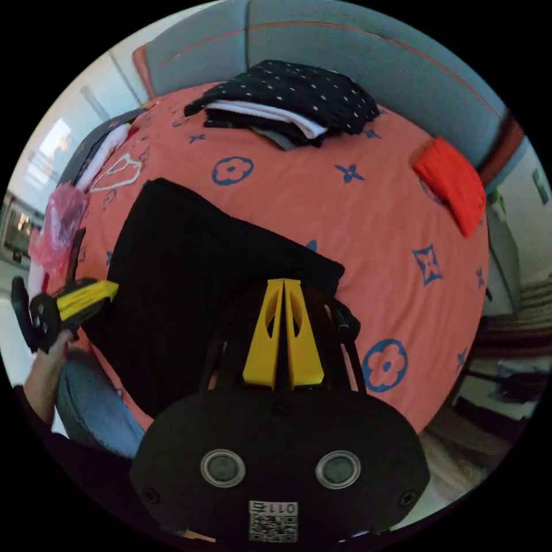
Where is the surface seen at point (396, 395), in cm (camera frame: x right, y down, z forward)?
(15.7, 15.1, 14.4)

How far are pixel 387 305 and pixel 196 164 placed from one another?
0.38 meters

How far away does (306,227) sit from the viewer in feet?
0.65

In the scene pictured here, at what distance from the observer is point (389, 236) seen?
0.612 ft

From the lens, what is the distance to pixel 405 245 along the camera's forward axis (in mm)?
182

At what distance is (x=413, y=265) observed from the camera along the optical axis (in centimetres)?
17.6

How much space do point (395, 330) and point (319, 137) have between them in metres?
0.33

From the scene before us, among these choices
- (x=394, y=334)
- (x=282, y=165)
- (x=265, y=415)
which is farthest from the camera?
(x=282, y=165)

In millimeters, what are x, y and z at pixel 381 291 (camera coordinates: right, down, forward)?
(128, 13, 175)

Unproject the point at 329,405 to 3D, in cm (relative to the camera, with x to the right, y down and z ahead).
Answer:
(1.8, 4.2, 4.4)

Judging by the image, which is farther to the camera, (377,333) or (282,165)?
(282,165)

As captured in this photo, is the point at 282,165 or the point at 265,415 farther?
the point at 282,165

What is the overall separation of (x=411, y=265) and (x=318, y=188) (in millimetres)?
171

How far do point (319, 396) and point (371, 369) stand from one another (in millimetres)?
161

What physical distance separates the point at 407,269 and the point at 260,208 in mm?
219

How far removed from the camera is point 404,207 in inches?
7.58

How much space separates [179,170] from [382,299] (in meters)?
0.40

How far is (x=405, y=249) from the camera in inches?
7.13

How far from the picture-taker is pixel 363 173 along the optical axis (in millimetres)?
208

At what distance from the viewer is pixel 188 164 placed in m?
0.24

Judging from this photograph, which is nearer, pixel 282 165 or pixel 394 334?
pixel 394 334

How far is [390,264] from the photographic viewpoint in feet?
0.59

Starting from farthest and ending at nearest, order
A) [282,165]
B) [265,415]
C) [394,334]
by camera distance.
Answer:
[282,165] > [394,334] > [265,415]
